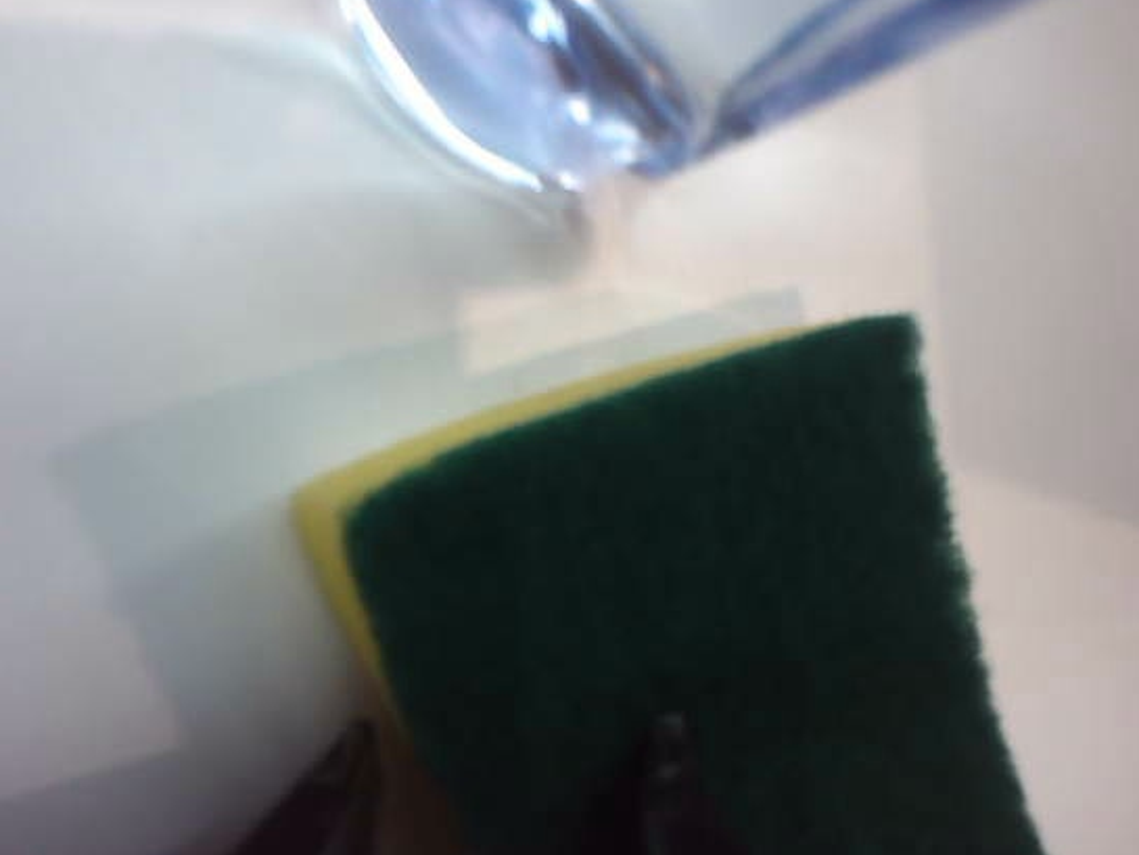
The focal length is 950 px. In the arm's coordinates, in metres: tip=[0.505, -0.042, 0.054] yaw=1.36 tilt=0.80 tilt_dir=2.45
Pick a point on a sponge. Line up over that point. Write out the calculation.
Sponge: at (709, 534)
Going straight down, the gripper lands at: (506, 759)
Offset right in the image ≈ 0.011 m
Offset up in the image ≈ 0.023 m
Image right, in the arm's axes = (cos(yaw), sin(yaw)) = (cos(1.36), sin(1.36)) = (0.209, 0.978)
Image up, in the arm's axes = (-sin(yaw), cos(yaw)) = (-0.978, 0.209)
Move = offset right × image right + offset up × image up = 0.011 × (0.209, 0.978) + 0.023 × (-0.978, 0.209) = (-0.020, 0.016) m
New position = tip + move = (0.505, -0.042) + (-0.020, 0.016) = (0.485, -0.026) m
Length of the move = √((-0.020)² + 0.016²) = 0.026 m
Lined up before moving (within 0.02 m)? 0.026 ≥ 0.02, so no
